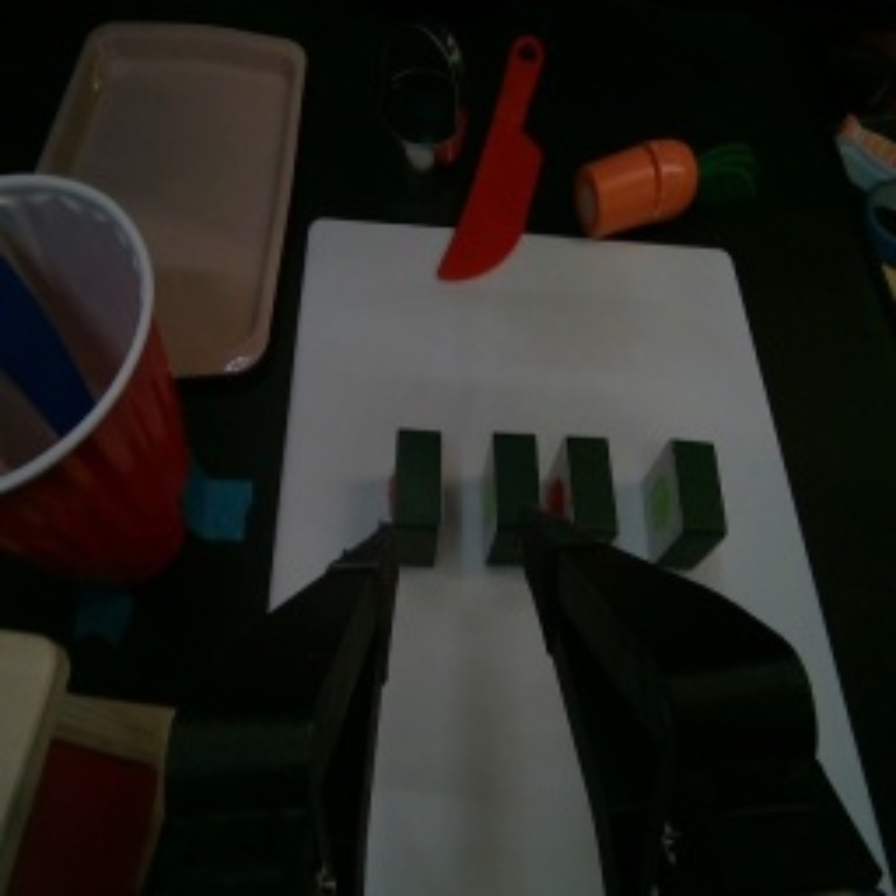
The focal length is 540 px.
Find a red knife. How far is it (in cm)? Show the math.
Pixel: (491, 218)
Edge pixels: (483, 156), (536, 173)
Size in the image = sqrt((536 - 483)^2 + (173 - 156)^2) = 56 px
Actual size: about 3.4 cm
Depth = focal length * actual size / size in the image = 540 * 3.4 / 56 = 32.8 cm
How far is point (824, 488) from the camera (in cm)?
27.7
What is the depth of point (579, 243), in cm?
32.0
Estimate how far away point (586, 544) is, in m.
0.116
